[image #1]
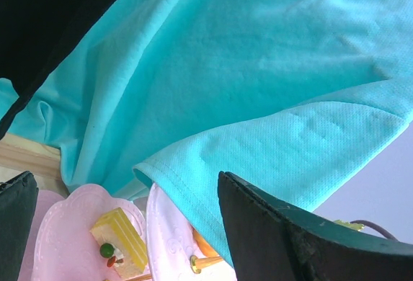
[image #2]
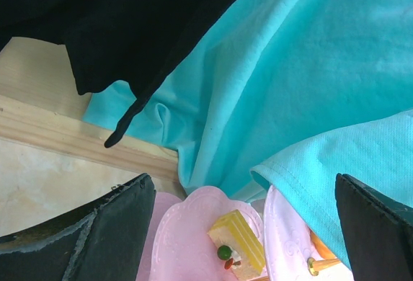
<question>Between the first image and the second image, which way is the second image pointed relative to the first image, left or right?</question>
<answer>left</answer>
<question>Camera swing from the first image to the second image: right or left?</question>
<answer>left</answer>
